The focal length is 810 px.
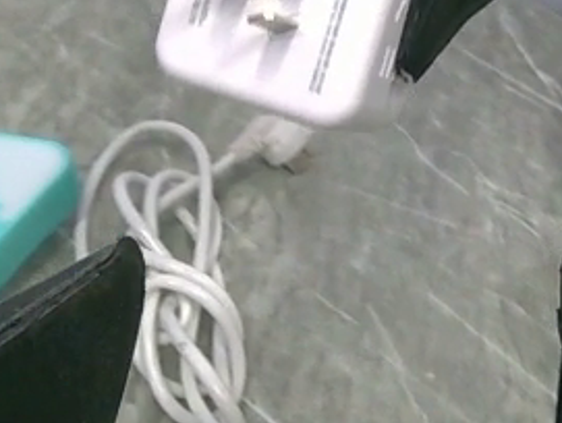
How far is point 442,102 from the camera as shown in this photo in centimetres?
58.9

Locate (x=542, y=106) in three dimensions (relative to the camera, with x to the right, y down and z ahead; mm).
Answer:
(204, -82, 614)

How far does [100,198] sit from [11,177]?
2.69 inches

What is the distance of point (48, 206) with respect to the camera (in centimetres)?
41.0

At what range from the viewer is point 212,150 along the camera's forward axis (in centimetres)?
50.8

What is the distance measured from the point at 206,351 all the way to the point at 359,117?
9.50 inches

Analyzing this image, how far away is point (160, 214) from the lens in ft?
1.52

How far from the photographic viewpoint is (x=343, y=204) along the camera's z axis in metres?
0.50

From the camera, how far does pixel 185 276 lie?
1.288 ft

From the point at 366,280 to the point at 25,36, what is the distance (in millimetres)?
269

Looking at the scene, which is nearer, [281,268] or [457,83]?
[281,268]

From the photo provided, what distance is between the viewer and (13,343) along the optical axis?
0.10 m

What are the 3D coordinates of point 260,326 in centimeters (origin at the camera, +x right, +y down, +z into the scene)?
(-1.0, 6.0, 43.4)

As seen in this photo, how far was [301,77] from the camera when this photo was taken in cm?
19.7

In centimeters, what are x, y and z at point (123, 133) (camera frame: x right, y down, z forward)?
(-8.9, -4.5, 47.9)

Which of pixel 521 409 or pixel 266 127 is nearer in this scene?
pixel 521 409

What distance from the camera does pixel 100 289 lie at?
13.3cm

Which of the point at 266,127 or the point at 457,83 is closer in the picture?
the point at 266,127

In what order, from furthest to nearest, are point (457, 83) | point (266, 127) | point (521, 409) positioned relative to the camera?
point (457, 83) > point (266, 127) > point (521, 409)

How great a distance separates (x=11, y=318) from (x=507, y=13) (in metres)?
0.65

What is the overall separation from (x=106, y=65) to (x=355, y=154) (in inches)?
6.70

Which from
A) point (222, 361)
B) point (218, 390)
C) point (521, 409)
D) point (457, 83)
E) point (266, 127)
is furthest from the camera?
point (457, 83)

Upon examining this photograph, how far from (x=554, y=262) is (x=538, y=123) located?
13.5 centimetres
